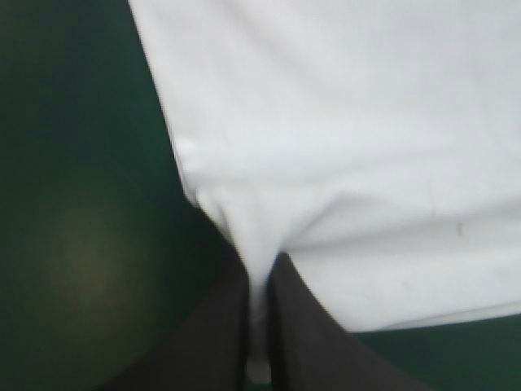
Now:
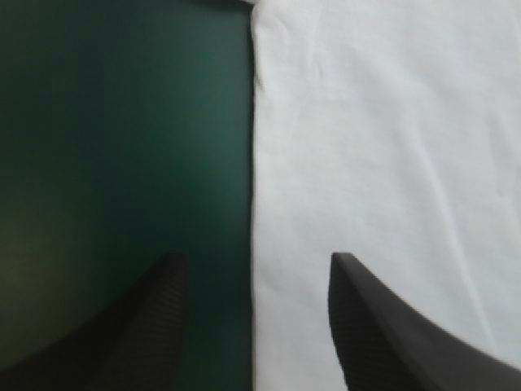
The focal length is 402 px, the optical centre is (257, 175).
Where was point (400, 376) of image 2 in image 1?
on the gripper
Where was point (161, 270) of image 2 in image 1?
on the gripper
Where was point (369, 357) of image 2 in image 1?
on the gripper
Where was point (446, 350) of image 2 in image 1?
on the gripper
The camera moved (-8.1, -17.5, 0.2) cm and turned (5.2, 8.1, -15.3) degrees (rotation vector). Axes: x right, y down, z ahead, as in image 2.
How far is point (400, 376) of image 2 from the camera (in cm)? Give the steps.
Same point in image 1: it moves with the camera, so can't triangulate
Depth ≈ 6.8 cm
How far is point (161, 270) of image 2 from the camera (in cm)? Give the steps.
Same point in image 1: it moves with the camera, so can't triangulate
Depth ≈ 10.2 cm
